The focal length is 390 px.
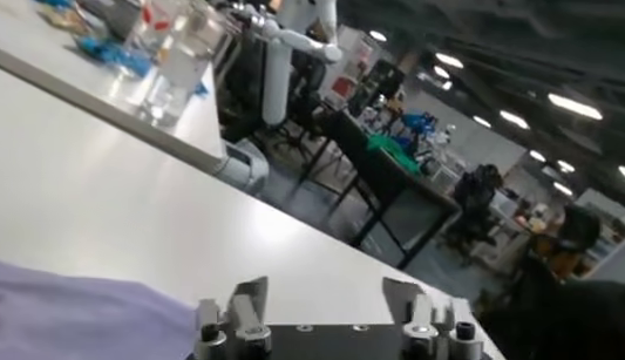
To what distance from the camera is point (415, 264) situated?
3.693 metres

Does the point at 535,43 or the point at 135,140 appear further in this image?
the point at 535,43

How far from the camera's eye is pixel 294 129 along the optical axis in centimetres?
441.4

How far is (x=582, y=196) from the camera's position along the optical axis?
5.798 m

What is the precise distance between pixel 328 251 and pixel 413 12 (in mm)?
6698

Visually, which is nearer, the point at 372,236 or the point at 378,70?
the point at 372,236

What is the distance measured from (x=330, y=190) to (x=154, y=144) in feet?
10.986

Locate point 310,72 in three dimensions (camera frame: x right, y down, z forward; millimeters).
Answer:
(-27, -1084, 3951)

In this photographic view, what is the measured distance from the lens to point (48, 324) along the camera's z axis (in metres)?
0.254

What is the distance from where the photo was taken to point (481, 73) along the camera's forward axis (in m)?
6.354

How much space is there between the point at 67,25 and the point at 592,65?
18.997 ft

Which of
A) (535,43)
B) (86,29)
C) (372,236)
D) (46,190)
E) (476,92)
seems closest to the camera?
(46,190)

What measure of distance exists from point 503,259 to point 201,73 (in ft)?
18.476

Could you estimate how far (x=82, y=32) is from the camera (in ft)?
2.525

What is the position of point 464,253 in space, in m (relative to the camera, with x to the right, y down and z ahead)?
(2.052, 0.997, 5.216)

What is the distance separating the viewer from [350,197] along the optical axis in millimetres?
4150

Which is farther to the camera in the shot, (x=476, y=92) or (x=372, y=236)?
(x=476, y=92)

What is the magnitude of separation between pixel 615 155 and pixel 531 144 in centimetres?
106.8

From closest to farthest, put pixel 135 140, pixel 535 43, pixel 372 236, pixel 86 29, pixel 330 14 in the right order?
pixel 135 140, pixel 86 29, pixel 330 14, pixel 372 236, pixel 535 43

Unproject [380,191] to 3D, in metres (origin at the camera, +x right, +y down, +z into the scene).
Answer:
(0.440, 0.078, 2.529)

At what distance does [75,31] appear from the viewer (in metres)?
0.756

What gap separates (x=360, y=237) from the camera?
2513 mm

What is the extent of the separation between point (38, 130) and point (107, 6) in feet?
2.707
